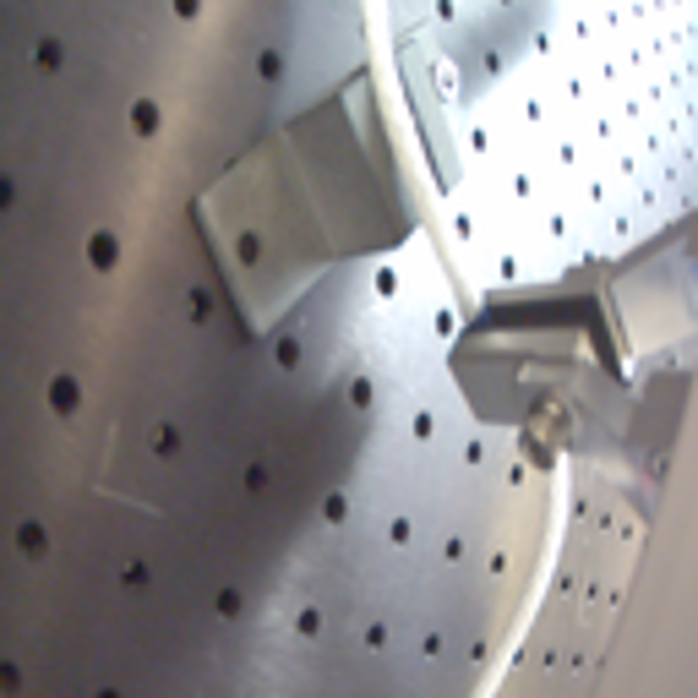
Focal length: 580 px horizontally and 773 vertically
Out of the surface at (x=324, y=400) and the black board seen at (x=166, y=548), which is closer in? Return JSON.
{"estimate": "black board seen at (x=166, y=548)"}
Could you estimate how far the surface at (x=564, y=558) is from the camera in centimetres? No need to be exact. Return JSON.
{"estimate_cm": 22}
Distance, the surface at (x=477, y=155) to the surface at (x=515, y=319) in centimetres? No need to be exact. Return JSON.
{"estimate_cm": 7}
Compute the depth difference, the surface at (x=558, y=237) minus the surface at (x=253, y=433). Give it in centimetres. No need to be exact. Return JSON.
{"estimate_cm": 8}
How far off is the surface at (x=564, y=558) from the black board seen at (x=166, y=548) in centimetres? No need to be exact. Return JSON.
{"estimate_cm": 17}
